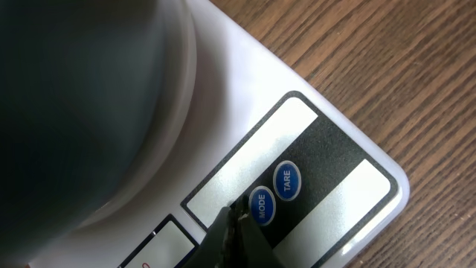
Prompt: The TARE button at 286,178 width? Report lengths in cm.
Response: 1.1

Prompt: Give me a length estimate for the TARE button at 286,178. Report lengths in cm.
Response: 1.6

